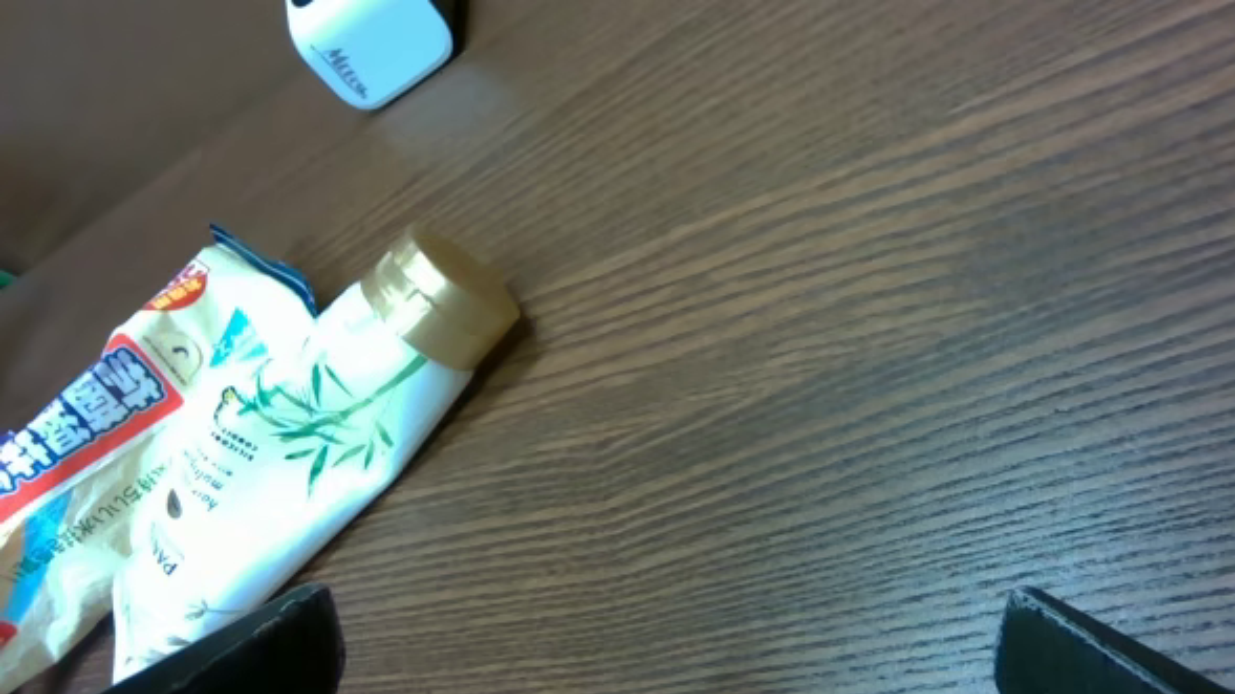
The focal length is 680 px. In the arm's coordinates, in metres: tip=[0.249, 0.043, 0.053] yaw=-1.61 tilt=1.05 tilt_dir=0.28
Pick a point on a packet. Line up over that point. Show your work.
Packet: pixel (87, 458)
Spot straight below the gripper: (818, 678)
Gap right in the image ≈ -0.297 m
Gap up in the image ≈ 0.096 m
Image right, in the arm's axes = (cos(yaw), sin(yaw)) = (cos(-1.61), sin(-1.61)) = (-0.039, -0.999)
Image up, in the arm's axes = (-sin(yaw), cos(yaw)) = (0.999, -0.039)
Move = gap right * image right + gap up * image up = -0.297 * (-0.039, -0.999) + 0.096 * (0.999, -0.039) = (0.107, 0.293) m
Target = tip + move = (0.249, 0.043) + (0.107, 0.293) = (0.356, 0.336) m
Length of the move = sqrt(0.107^2 + 0.293^2) = 0.312 m
Lined up before moving (within 0.02 m)? 0.312 >= 0.02, so no
